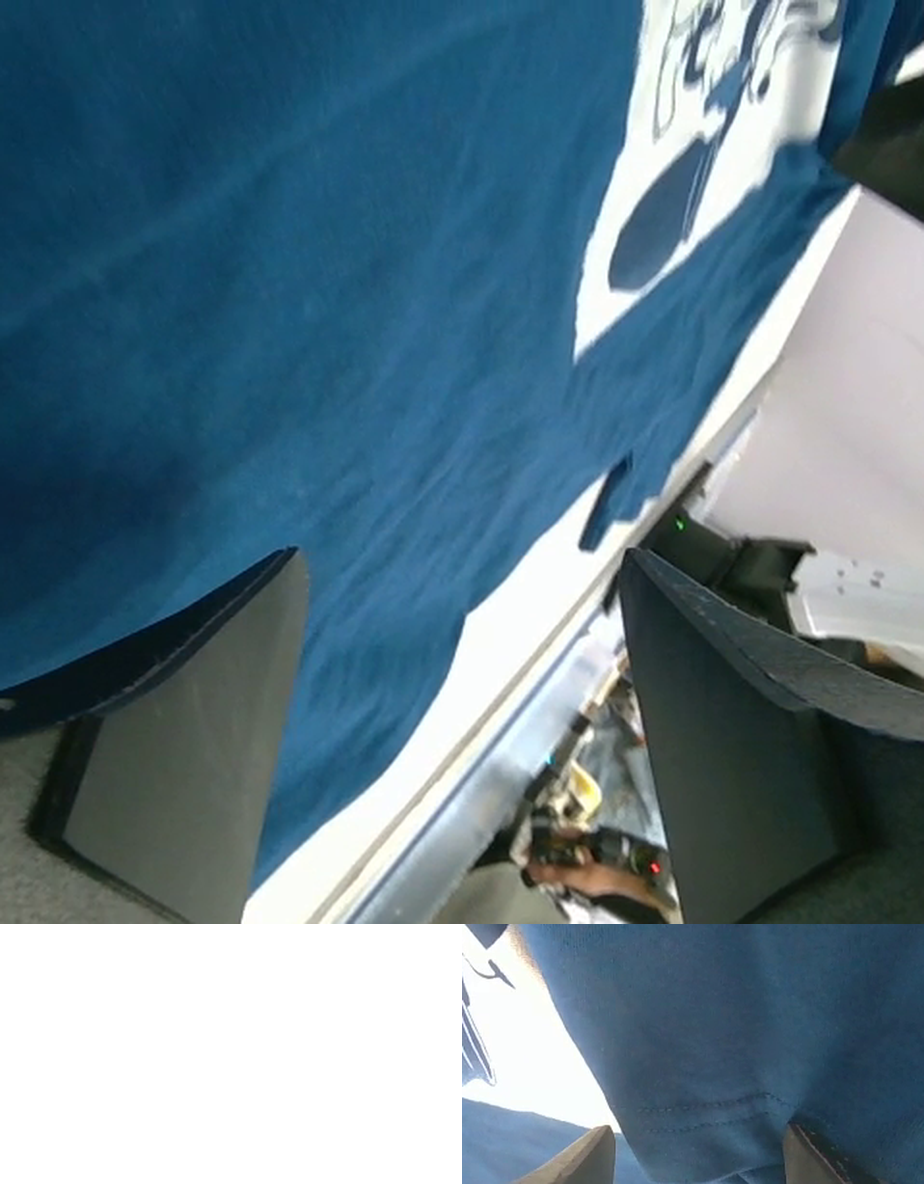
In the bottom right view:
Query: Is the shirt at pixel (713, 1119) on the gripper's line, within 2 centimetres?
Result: yes
